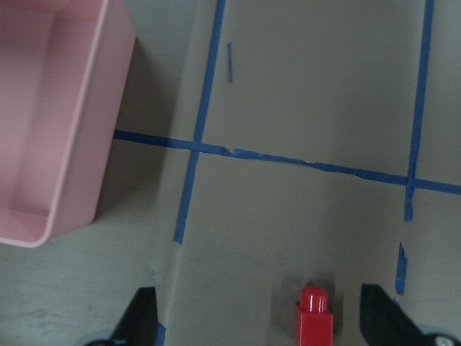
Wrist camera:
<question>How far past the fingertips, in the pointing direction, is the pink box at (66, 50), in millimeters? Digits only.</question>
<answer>231</answer>
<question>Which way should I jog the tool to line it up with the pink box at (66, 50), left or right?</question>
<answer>left</answer>
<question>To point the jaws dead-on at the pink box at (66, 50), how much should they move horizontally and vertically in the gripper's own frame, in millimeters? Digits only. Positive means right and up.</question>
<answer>(-196, 170)</answer>
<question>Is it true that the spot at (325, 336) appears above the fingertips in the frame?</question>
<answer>no</answer>
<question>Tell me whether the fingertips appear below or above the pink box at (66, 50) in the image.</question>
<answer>below</answer>
